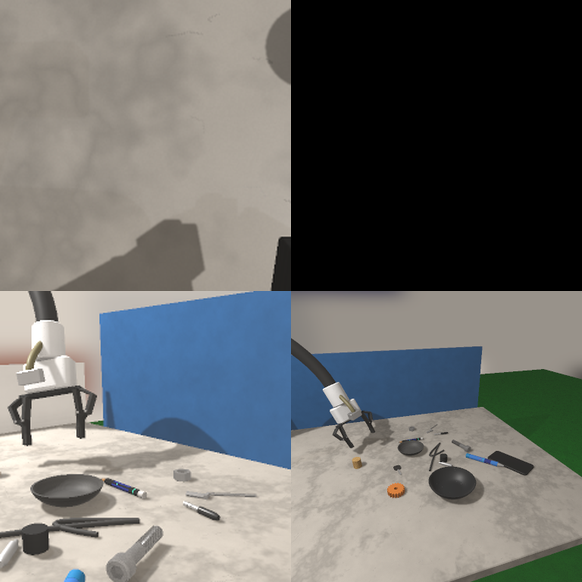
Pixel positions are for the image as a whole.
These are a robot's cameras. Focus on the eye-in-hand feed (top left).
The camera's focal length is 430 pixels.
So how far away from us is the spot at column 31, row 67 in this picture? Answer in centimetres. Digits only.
16.0
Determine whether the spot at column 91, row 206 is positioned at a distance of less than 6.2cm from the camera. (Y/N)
N.
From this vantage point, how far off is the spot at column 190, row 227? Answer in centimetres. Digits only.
14.9
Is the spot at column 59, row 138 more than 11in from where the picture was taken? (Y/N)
N.
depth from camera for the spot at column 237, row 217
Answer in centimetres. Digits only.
14.8
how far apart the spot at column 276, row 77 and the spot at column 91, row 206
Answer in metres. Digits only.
0.078
